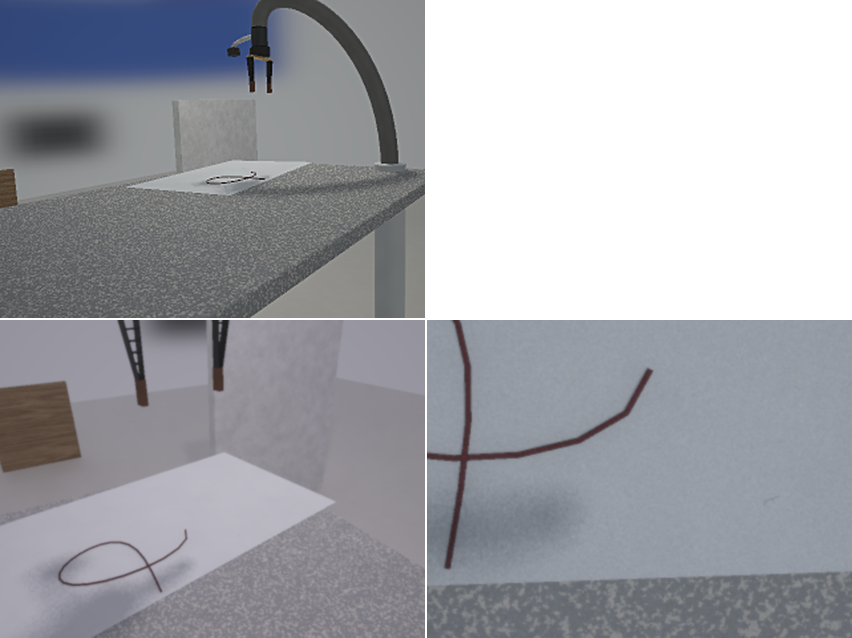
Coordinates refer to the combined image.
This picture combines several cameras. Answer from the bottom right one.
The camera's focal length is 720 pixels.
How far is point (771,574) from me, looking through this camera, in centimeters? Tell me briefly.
Looking through the camera, point (771,574) is about 40.3 centimeters away.

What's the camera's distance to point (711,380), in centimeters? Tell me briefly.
In this image, the depth of point (711,380) is roughly 37.7 centimeters.

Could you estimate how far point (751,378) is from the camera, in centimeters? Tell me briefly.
Along the camera's viewing axis, point (751,378) is 37.9 centimeters out.

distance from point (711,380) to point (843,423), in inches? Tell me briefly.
The real-world distance between point (711,380) and point (843,423) is approximately 2.9 inches.

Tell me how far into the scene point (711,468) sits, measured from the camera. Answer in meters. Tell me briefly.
From the viewpoint of this photo, point (711,468) is 0.387 meters away.

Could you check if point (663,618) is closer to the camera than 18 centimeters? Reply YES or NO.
NO

